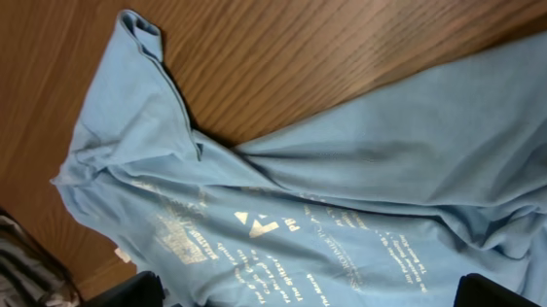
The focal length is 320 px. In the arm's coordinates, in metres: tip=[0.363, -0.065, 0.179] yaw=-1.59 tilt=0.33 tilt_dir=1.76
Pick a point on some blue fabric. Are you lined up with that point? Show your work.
Blue fabric: at (309, 233)
Where the gripper would land: (385, 113)
Gap right in the image ≈ -0.061 m
Gap up in the image ≈ -0.135 m
Image right, in the arm's axes = (cos(yaw), sin(yaw)) = (cos(-1.59), sin(-1.59)) = (-0.019, -1.000)
Image up, in the arm's axes = (-sin(yaw), cos(yaw)) = (1.000, -0.019)
Move = gap right * image right + gap up * image up = -0.061 * (-0.019, -1.000) + (-0.135) * (1.000, -0.019) = (-0.134, 0.064) m
Target = tip + move = (0.363, -0.065) + (-0.134, 0.064) = (0.229, -0.001) m
Distance to move = sqrt((-0.134)^2 + 0.064^2) = 0.148 m
Lined up (within 0.02 m)? 0.148 >= 0.02, so no
